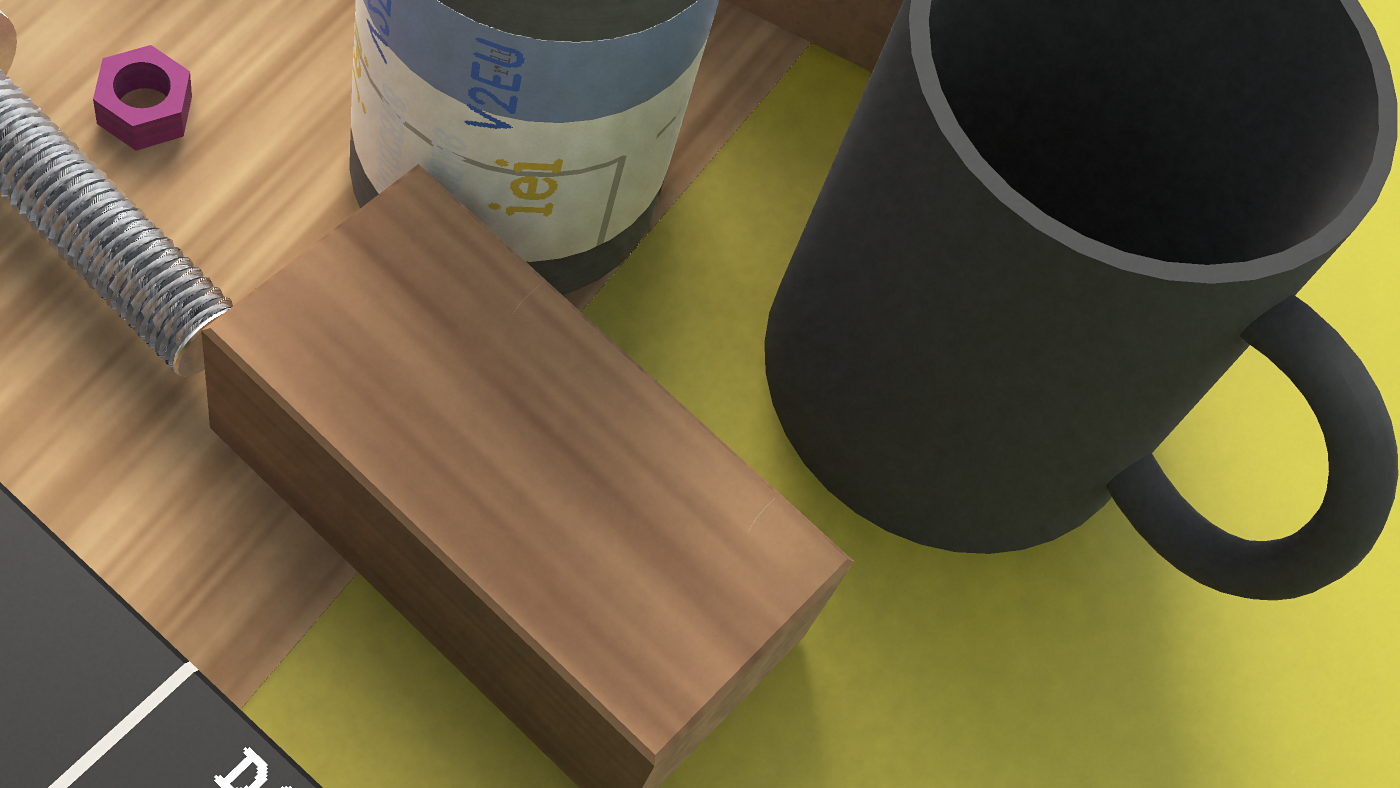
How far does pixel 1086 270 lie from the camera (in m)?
0.28

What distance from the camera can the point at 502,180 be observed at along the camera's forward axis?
0.34 meters

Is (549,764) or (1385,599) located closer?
(549,764)

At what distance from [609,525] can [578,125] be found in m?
0.07

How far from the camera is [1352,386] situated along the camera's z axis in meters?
0.29

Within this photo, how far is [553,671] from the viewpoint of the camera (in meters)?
0.30

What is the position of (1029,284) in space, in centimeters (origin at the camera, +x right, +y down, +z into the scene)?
(4.8, -1.6, 28.9)

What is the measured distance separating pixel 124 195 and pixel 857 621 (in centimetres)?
15.0

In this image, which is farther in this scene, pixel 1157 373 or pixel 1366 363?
pixel 1366 363

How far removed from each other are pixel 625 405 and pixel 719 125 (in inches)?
3.74

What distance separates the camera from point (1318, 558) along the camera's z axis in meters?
0.31

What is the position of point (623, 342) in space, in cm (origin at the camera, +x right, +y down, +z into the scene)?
(-1.4, -1.0, 37.5)

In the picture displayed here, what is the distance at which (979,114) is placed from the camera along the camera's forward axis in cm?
36.9

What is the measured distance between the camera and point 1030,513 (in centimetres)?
35.3

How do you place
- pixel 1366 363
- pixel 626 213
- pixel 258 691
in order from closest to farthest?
pixel 258 691
pixel 626 213
pixel 1366 363

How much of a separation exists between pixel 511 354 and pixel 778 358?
0.06 metres

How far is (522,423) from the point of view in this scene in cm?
32.1

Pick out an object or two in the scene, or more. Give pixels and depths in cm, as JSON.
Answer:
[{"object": "mug", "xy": [1058, 336], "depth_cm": 29.6}]
